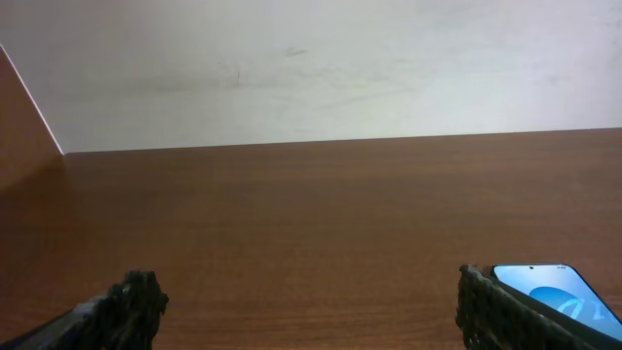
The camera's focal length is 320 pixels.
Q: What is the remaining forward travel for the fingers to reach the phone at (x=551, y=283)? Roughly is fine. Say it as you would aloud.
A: fourteen centimetres
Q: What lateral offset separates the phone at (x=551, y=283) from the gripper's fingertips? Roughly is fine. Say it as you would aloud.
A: twenty-two centimetres to the right
